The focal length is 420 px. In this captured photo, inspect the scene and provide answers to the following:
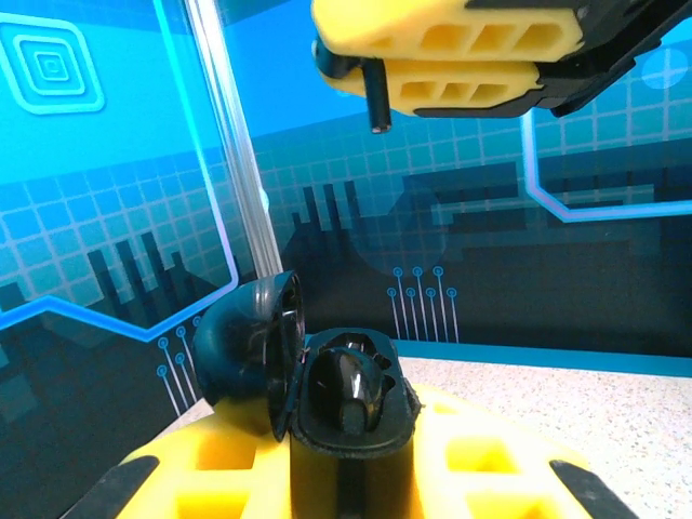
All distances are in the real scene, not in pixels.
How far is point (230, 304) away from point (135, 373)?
25.20 inches

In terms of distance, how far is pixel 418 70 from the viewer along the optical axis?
0.381 ft

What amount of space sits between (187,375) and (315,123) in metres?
0.476

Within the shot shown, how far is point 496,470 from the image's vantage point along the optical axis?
66 millimetres

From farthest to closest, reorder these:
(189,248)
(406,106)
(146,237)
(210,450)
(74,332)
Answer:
(189,248) → (146,237) → (74,332) → (406,106) → (210,450)

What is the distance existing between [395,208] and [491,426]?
2.136 ft

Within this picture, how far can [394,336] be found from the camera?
800 millimetres

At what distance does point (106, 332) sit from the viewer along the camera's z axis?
1.915 ft

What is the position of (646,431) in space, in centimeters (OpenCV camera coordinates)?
(33.4, 19.2, 46.3)

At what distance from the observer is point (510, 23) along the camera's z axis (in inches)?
3.75

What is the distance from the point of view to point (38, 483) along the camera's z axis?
503 mm

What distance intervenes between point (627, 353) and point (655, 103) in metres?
0.347

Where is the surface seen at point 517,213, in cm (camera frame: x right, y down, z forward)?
(25.4, -6.7, 62.1)

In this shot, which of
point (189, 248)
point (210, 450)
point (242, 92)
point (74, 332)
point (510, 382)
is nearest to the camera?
point (210, 450)

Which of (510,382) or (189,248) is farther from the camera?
(189,248)

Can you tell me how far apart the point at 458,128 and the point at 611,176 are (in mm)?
213

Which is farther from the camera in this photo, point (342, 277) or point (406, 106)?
point (342, 277)

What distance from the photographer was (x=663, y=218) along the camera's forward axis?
540 millimetres

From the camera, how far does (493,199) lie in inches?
24.78

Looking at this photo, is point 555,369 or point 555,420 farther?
point 555,369

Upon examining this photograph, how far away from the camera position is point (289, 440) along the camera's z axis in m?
0.066

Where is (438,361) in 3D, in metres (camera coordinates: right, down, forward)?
(0.150, 0.166, 0.681)

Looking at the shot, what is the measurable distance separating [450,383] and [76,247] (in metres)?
0.554
